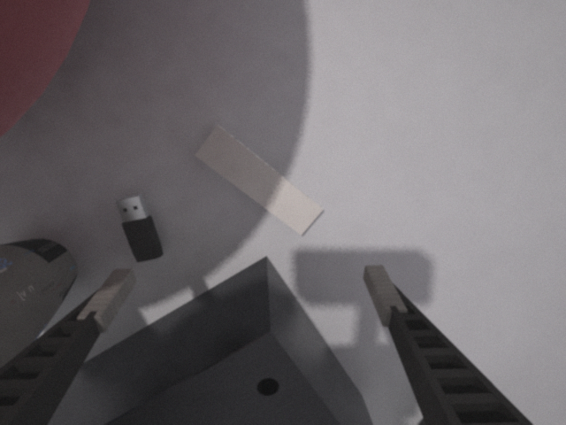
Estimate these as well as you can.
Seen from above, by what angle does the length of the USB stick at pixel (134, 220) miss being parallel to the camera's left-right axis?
79 deg
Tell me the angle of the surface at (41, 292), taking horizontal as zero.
82 deg
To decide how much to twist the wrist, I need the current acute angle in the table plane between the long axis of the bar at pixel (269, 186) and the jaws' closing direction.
39 deg
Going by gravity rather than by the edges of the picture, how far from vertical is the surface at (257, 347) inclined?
89 deg
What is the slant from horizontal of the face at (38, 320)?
83 deg
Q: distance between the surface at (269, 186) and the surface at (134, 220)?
7.0 cm
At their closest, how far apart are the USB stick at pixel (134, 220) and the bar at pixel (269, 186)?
3.5 cm
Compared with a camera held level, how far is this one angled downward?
73 deg
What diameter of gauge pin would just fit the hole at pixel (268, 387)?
0.9 cm
